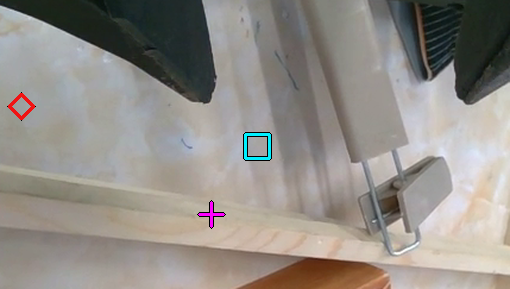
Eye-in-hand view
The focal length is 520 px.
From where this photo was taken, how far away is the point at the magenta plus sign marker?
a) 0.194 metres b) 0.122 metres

a) 0.194 metres

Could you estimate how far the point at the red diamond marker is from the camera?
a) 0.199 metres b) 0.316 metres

a) 0.199 metres

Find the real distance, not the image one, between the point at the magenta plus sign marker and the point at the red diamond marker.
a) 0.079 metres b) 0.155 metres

a) 0.079 metres

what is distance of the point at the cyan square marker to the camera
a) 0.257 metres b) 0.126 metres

a) 0.257 metres

